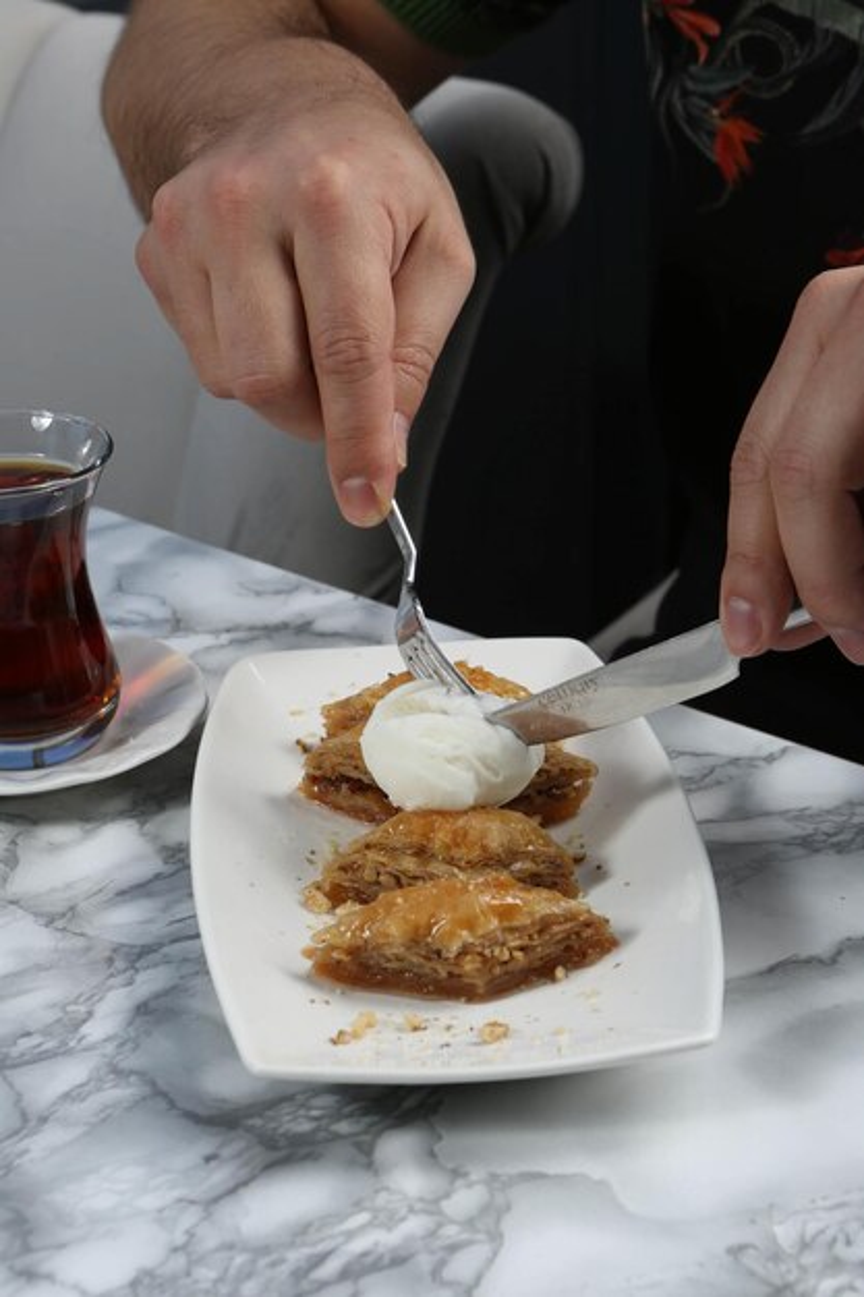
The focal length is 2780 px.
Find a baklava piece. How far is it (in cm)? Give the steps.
Position in the image: (463, 937)
Edges: (305, 949), (608, 929)
Apparent size = sqrt((608 - 305)^2 + (949 - 929)^2) = 304 px
Actual size ≈ 8.4 cm
Distance = focal length * actual size / apparent size = 2780 * 8.4 / 304 = 76.8 cm
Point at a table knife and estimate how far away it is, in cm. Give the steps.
Position in the image: (628, 684)
Edges: (496, 722), (811, 618)
Apparent size = sqrt((811 - 496)^2 + (722 - 618)^2) = 332 px
Actual size ≈ 10.1 cm
Distance = focal length * actual size / apparent size = 2780 * 10.1 / 332 = 84.6 cm
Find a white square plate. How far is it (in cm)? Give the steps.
Position in the image: (448, 1045)
Edges: (191, 833), (722, 966)
Apparent size = sqrt((722 - 191)^2 + (966 - 833)^2) = 547 px
Actual size ≈ 15.6 cm
Distance = focal length * actual size / apparent size = 2780 * 15.6 / 547 = 79.3 cm
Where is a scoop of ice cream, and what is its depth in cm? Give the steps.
Position in the image: (444, 751)
Edges: (363, 730), (535, 771)
Apparent size = sqrt((535 - 363)^2 + (771 - 730)^2) = 177 px
Actual size ≈ 5.4 cm
Distance = focal length * actual size / apparent size = 2780 * 5.4 / 177 = 84.8 cm
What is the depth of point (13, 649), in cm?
89.4
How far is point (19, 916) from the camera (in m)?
0.836
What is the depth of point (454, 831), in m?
0.825
